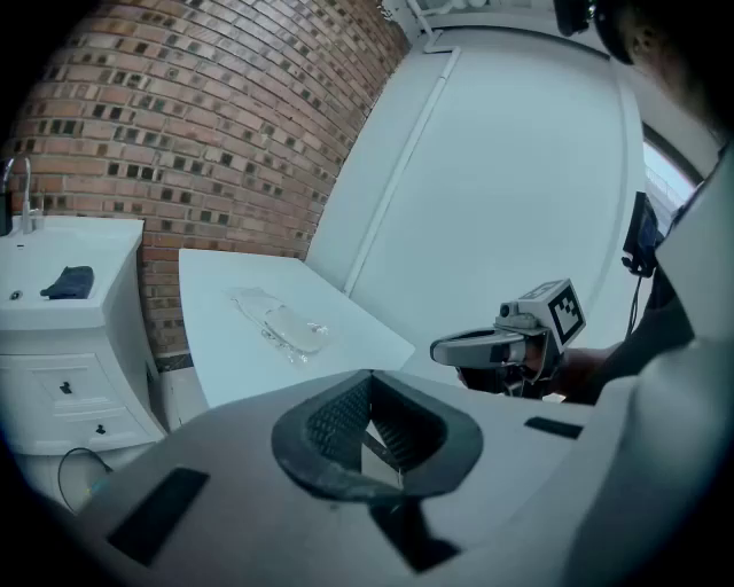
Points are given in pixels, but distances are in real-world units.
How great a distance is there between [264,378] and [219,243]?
2.275 ft

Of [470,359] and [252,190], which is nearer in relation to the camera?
[470,359]

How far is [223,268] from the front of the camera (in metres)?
0.511

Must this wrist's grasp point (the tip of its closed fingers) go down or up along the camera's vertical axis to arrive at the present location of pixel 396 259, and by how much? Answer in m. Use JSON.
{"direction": "up", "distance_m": 0.174}

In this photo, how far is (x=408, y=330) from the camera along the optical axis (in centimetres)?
70.1

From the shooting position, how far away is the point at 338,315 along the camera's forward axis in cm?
61.4

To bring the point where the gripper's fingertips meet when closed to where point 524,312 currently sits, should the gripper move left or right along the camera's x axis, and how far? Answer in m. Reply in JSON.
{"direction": "right", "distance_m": 0.185}

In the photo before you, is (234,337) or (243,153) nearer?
(234,337)

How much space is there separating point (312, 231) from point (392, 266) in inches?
22.10

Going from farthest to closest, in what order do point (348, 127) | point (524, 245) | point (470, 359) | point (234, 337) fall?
point (348, 127) > point (524, 245) > point (234, 337) > point (470, 359)

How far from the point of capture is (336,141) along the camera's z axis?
0.760 metres

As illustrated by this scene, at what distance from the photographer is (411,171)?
2.229 feet

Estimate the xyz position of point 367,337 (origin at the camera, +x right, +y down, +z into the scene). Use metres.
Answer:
(-0.001, 0.167, 0.564)

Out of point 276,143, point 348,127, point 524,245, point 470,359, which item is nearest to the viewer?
point 470,359

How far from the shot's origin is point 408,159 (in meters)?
0.675

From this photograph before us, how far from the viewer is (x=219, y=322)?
0.323 metres

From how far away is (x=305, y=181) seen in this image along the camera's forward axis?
784 mm

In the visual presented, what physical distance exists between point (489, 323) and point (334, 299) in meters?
0.602

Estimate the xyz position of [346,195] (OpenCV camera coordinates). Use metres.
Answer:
(-0.113, -0.498, 0.866)

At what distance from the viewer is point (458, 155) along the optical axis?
56.8 centimetres

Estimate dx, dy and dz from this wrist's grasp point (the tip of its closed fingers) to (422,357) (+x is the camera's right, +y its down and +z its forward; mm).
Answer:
(217, 233, 558)

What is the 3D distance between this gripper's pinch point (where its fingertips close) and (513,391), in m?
0.180

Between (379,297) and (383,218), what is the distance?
361 millimetres

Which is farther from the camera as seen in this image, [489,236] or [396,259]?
[396,259]

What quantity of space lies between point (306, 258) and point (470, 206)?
0.918 m

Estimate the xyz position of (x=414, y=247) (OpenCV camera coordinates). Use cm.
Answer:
(19.0, -16.6, 68.5)

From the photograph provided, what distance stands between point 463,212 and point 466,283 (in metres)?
0.270
